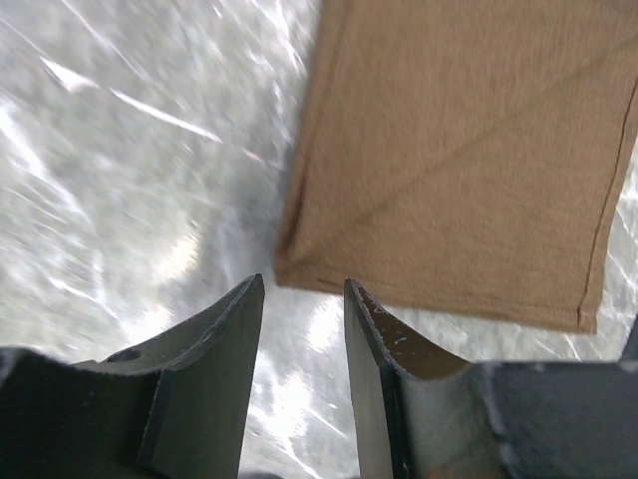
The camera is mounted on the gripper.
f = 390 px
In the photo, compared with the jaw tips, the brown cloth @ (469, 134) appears higher.
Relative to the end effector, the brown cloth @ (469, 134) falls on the right.
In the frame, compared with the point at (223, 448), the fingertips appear higher.
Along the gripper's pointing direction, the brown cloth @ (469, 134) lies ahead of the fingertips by 14 cm.
